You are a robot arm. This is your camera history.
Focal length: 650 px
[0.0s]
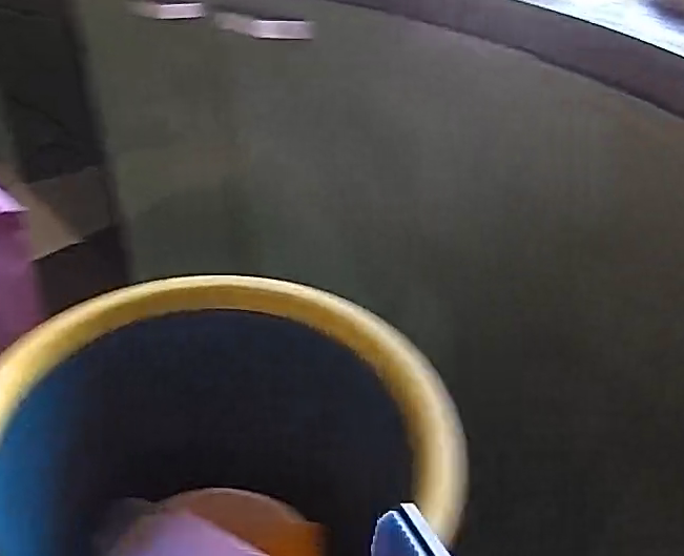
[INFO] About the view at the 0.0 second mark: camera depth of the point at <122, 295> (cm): 34.2
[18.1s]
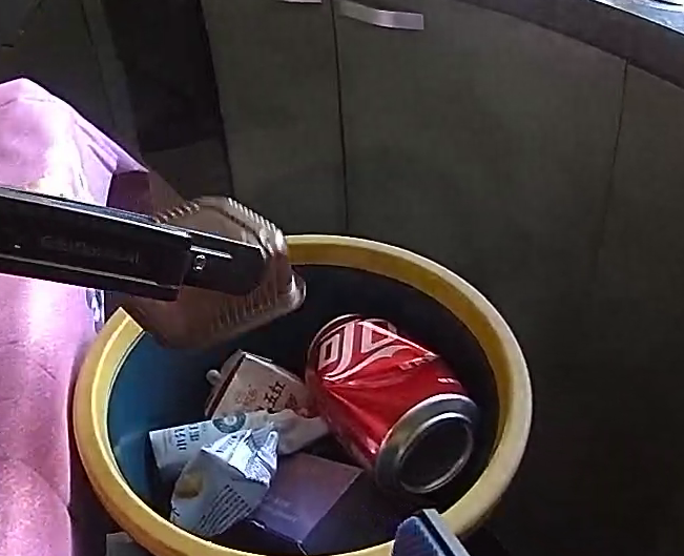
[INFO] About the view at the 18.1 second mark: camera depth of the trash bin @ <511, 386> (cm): 31.4
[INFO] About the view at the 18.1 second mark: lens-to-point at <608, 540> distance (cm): 63.2
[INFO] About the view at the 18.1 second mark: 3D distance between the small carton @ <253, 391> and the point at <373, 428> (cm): 9.5
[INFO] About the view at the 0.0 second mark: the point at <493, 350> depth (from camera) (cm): 58.3
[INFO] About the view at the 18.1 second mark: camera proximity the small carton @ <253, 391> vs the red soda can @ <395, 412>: red soda can
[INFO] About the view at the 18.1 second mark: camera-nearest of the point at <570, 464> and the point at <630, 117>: point at <630, 117>
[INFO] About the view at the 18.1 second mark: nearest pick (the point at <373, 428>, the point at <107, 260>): point at <107, 260>
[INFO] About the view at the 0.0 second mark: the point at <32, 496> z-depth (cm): 30.3
